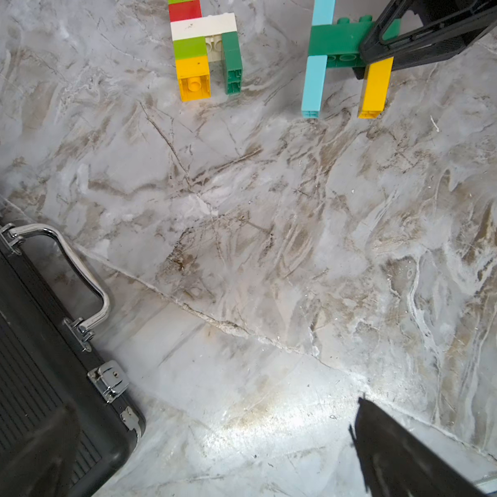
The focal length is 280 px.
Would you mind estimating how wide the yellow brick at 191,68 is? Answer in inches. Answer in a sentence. It measures about 1.2 in.
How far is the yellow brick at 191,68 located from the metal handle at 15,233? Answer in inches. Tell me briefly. Just about 8.7 in.
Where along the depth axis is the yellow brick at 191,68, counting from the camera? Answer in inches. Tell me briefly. 10.5 in.
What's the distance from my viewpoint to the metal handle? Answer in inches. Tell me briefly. About 10.1 in.
